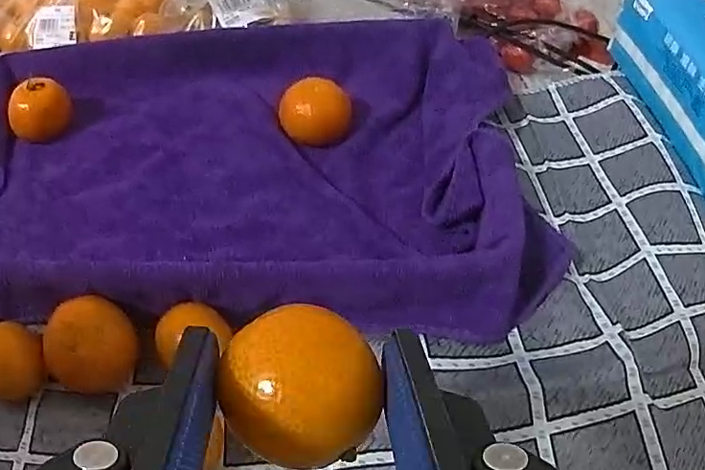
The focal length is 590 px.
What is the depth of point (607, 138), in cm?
31.3
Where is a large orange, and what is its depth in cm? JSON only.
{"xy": [299, 386], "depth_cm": 10.5}
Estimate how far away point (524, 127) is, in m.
0.335
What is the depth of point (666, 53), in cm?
29.4
